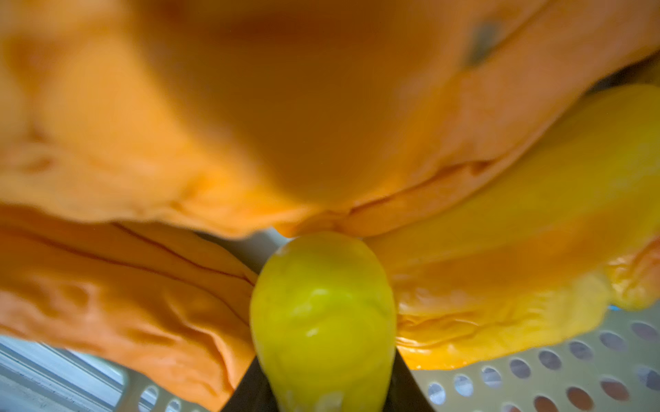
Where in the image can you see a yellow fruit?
(321,303)

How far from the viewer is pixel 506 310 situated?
0.292 feet

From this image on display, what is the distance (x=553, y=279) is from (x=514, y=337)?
30mm

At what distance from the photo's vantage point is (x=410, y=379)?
0.211 ft

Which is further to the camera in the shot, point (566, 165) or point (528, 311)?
point (528, 311)

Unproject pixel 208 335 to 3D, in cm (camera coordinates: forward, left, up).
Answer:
(9.1, 4.7, -4.8)

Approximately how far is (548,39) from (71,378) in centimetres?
30.8

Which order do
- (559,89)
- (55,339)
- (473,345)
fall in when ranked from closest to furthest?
(559,89) < (55,339) < (473,345)

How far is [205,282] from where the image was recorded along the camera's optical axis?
0.314 feet

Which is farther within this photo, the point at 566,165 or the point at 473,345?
the point at 473,345

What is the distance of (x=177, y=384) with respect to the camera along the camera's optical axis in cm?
9.5

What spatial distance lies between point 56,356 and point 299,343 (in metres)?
0.214

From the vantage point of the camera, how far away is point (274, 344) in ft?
0.212

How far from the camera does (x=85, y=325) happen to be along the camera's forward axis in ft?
0.245

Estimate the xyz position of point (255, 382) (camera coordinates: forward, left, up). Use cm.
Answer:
(6.5, 2.0, -4.7)

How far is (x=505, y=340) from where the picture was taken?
0.093 meters

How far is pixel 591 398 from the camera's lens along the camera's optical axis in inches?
4.13

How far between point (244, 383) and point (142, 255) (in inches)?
2.31
